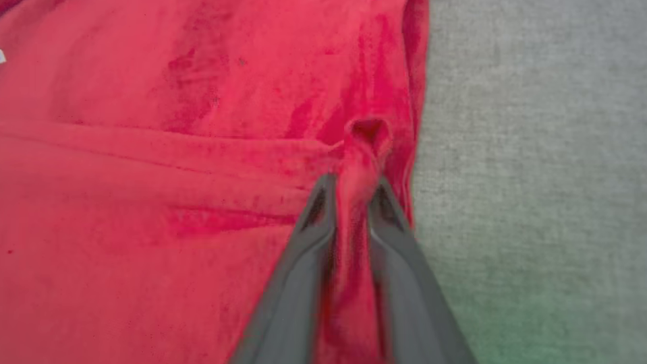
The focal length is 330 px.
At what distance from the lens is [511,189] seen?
9.5cm

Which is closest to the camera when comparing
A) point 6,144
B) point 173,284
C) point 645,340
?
point 645,340

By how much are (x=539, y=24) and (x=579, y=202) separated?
69 millimetres

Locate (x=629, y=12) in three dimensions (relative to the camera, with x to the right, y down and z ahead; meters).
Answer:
(0.114, -0.063, 0.107)

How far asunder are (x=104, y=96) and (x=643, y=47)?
0.210 m

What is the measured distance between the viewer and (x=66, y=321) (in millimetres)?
112

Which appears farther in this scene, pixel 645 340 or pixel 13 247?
pixel 13 247

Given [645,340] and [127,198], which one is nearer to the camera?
[645,340]

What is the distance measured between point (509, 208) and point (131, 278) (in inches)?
4.75

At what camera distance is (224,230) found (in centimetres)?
11.0

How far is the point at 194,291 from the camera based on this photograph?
0.342ft

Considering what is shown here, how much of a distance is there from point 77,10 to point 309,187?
0.173 meters

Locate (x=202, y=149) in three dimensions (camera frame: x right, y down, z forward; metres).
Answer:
(-0.043, -0.012, 0.119)

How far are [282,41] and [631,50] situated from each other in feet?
0.422

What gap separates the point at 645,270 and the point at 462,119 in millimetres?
66

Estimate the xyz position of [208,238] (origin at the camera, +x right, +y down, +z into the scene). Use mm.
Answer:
(-37, 18, 110)

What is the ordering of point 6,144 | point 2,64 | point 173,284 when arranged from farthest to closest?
point 2,64
point 6,144
point 173,284

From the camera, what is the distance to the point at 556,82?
0.103m

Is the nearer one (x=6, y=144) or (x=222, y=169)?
(x=222, y=169)

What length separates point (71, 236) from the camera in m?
0.122

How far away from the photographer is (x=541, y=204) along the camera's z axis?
0.092m

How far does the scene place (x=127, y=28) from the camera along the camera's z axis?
0.159 m

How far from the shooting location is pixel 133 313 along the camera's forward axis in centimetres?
10.7
